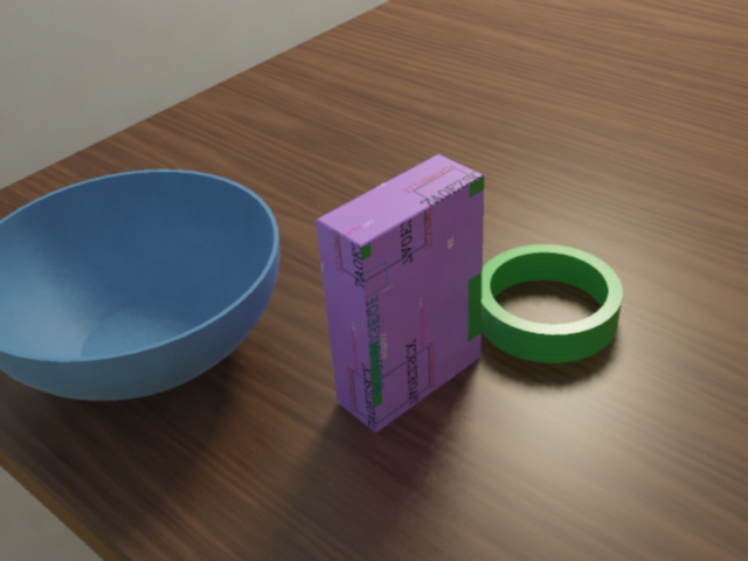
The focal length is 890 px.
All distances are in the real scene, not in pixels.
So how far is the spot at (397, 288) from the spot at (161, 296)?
22.1 cm
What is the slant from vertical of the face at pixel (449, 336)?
0 degrees
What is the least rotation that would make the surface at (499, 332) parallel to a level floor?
90 degrees
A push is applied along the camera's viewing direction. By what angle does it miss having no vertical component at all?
38 degrees
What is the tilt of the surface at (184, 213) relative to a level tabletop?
66 degrees
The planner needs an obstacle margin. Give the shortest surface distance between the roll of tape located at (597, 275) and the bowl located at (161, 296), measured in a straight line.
12.9 cm
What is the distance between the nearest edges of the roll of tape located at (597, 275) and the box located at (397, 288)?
1.5 cm
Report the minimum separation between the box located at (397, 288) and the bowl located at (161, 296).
4.5 cm
